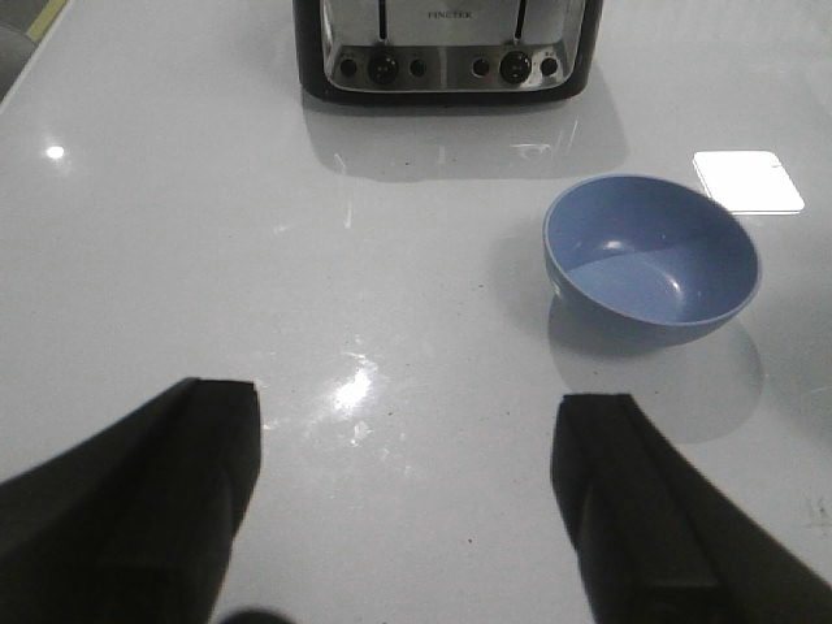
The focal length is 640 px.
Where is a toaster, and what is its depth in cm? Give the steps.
Location: (365, 51)
Edges: (297, 52), (592, 52)
Span in pixels = 592 - 297 = 295 px
Actual span ≈ 25.9 cm
Depth = focal length * actual span / span in pixels = 640 * 25.9 / 295 = 56.2 cm
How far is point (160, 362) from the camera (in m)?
0.409
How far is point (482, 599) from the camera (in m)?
0.321
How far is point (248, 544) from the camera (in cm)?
33.5
